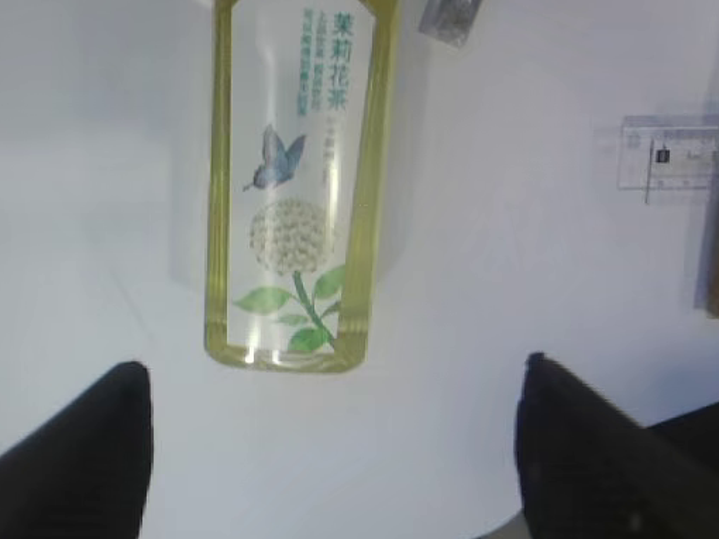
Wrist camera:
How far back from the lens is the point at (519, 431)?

approximately 4.8 inches

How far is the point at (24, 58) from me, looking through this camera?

approximately 10.0 inches

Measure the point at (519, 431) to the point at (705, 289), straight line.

approximately 8.7 inches

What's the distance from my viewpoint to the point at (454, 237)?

approximately 11.4 inches

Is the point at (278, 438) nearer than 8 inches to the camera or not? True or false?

false

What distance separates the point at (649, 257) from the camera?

approximately 11.8 inches

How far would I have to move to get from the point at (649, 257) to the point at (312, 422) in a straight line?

approximately 6.3 inches

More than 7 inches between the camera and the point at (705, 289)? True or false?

true

